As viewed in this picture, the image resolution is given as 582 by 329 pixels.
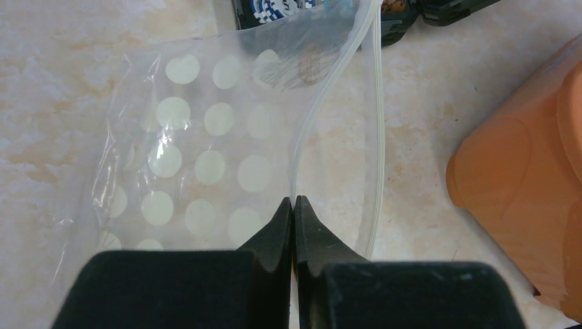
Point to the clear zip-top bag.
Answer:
[200,157]

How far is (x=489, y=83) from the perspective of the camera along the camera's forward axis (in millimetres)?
404

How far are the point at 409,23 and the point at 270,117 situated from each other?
19.7 centimetres

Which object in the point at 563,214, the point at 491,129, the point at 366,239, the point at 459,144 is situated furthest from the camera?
the point at 459,144

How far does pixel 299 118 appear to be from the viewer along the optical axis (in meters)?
0.345

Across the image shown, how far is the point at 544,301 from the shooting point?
0.031 meters

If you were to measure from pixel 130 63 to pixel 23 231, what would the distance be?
0.195m

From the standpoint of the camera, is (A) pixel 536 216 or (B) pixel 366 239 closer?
(A) pixel 536 216

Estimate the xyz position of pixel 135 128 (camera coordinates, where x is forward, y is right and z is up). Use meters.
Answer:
(0.308, -0.168, 0.038)

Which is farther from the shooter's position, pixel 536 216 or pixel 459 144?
pixel 459 144

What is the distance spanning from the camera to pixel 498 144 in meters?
0.268

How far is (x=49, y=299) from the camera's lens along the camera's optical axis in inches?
1.17

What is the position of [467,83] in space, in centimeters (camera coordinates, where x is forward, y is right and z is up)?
(39.7, 23.2, 11.0)

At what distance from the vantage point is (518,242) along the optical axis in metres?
0.288

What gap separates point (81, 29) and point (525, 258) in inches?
21.00

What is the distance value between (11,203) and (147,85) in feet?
0.553

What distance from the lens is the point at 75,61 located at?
317 millimetres

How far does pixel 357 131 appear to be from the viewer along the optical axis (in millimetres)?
353
